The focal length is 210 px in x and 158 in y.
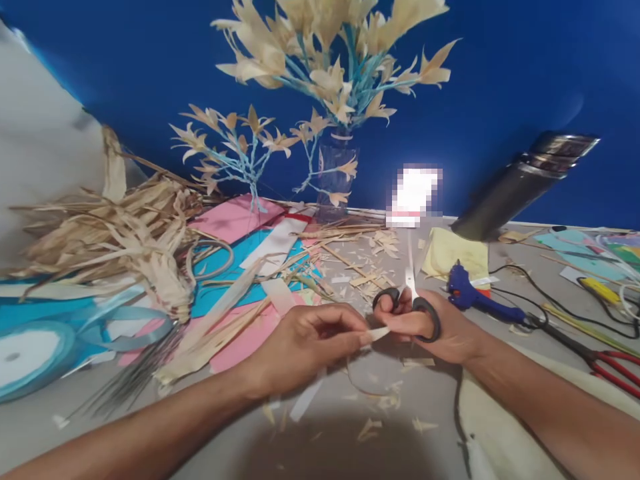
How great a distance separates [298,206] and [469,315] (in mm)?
415

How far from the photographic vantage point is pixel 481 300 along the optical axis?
299 mm

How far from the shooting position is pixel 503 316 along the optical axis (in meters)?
0.287

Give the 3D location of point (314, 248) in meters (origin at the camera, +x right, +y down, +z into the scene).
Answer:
(-0.008, 0.020, 0.387)

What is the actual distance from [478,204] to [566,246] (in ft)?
0.973

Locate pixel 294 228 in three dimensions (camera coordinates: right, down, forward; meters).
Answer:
(-0.047, -0.029, 0.417)

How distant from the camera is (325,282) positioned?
0.331 metres

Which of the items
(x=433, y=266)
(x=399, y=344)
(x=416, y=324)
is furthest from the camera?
(x=433, y=266)

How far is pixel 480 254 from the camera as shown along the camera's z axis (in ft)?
1.290

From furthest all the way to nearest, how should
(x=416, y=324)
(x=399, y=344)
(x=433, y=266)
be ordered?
(x=433, y=266) → (x=399, y=344) → (x=416, y=324)

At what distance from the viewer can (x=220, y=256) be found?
0.368 meters

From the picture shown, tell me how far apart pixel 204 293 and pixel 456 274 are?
0.397m

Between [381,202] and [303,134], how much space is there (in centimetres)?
21.7

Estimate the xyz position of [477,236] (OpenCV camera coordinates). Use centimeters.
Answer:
(34.7, -1.1, 42.3)

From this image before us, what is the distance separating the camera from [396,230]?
0.435 m

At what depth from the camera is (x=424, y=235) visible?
43.2cm

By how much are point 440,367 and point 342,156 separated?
0.412 meters

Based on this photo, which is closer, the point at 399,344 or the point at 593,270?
the point at 399,344

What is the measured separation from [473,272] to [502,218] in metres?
0.154

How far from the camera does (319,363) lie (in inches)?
7.02

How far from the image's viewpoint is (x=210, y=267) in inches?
13.81
